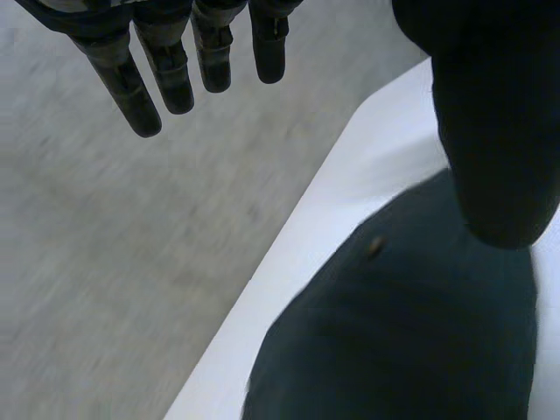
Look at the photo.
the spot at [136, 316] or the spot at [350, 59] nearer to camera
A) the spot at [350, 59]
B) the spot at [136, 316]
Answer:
B)
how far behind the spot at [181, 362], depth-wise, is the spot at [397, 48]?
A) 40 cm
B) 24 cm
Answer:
A)
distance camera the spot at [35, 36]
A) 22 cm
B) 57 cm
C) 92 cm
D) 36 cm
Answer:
B)
